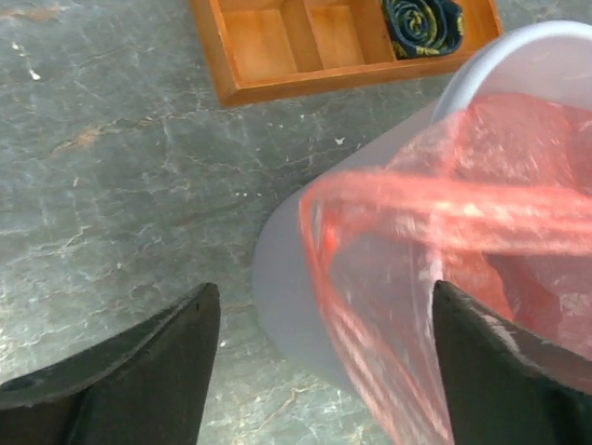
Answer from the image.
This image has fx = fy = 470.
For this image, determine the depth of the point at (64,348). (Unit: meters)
Close to 0.353 meters.
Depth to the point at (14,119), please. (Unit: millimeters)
360 millimeters or so.
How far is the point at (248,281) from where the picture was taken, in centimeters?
41.8 centimeters or so.
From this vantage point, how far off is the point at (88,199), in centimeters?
That's 37.3 centimeters.
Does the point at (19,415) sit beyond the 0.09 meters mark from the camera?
nope
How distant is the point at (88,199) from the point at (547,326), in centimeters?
approx 35.4 centimeters
